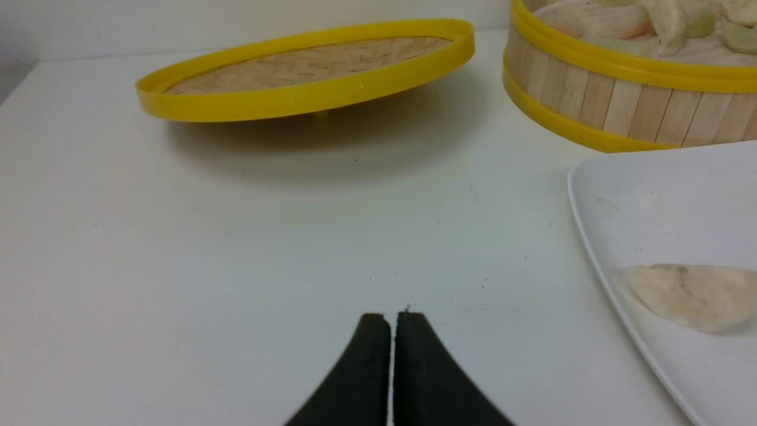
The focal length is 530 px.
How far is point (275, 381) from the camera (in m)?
0.261
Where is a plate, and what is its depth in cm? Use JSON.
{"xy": [327, 63], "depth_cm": 50.0}
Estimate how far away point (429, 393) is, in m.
0.083
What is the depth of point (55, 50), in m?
0.580
